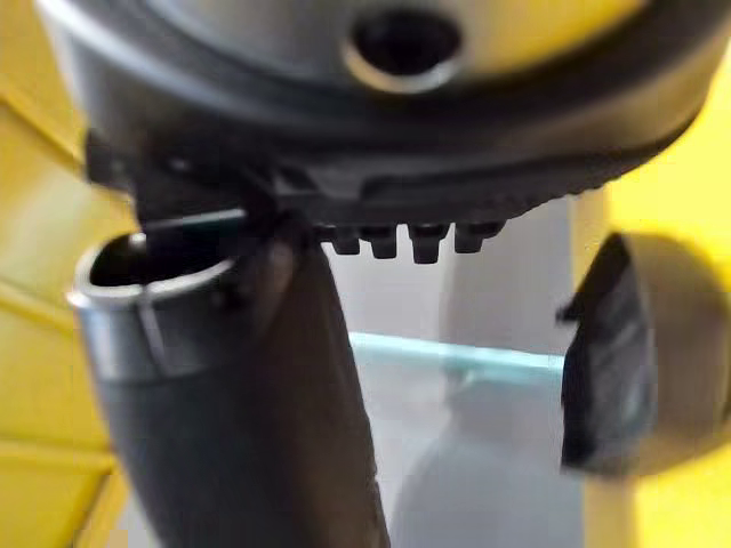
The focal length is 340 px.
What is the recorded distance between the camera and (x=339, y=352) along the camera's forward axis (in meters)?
0.07

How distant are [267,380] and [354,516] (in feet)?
0.16

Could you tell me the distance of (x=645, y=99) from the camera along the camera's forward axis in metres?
0.04

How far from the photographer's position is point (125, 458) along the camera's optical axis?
0.217ft

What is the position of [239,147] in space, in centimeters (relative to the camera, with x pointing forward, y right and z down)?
(4.4, -1.7, -1.7)

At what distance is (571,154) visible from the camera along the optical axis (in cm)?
4.8

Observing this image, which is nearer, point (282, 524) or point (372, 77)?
point (372, 77)

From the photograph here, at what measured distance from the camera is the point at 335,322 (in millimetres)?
71

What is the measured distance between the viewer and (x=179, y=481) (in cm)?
6.6

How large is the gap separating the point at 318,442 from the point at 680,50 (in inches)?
3.37

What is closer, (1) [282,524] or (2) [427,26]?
(2) [427,26]

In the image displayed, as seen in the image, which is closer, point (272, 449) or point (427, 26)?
point (427, 26)

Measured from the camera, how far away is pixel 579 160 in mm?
49

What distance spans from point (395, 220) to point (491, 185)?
0.02 meters

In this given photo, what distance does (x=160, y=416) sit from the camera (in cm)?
6.0

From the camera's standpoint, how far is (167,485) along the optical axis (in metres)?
0.07

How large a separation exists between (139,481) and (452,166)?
8.1 cm

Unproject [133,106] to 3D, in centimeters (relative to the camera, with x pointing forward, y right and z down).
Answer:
(4.3, -3.0, -2.2)

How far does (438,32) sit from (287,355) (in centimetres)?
5.2

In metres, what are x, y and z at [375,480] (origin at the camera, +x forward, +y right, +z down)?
(0.097, 0.001, 0.056)
